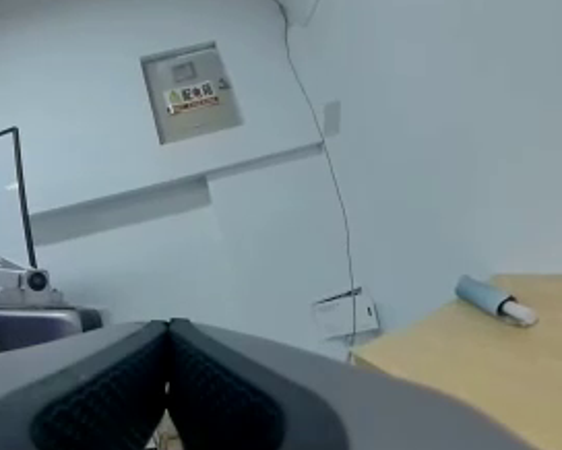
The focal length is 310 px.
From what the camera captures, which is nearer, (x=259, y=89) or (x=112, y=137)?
(x=112, y=137)

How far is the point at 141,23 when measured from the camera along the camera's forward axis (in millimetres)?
1468

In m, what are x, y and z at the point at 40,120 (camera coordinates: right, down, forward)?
(-1.261, -0.543, 1.270)

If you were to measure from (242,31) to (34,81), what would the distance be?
1281 mm

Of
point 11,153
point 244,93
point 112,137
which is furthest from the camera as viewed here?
point 244,93

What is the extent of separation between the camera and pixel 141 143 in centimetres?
142.6

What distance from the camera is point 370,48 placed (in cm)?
124.8

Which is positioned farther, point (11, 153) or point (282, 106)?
point (282, 106)

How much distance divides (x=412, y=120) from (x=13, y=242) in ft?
5.092

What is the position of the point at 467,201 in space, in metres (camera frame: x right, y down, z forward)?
(0.662, -0.066, 1.108)

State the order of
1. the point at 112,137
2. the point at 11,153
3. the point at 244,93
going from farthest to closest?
the point at 244,93
the point at 112,137
the point at 11,153

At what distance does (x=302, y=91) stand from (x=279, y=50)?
0.946 ft

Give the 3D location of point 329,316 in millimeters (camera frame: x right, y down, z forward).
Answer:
(257, 470, 1674)

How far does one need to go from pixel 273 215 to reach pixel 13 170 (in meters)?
1.212

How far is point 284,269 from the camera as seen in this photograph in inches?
64.40

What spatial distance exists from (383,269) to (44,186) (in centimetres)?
181.2

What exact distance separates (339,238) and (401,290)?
1.314ft

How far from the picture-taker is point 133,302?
1481mm

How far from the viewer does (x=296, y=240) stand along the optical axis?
1.660 metres

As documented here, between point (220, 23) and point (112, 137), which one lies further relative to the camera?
point (220, 23)

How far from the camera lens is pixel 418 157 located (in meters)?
1.262

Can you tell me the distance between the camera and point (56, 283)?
136.2 cm

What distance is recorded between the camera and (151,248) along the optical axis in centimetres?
152.3
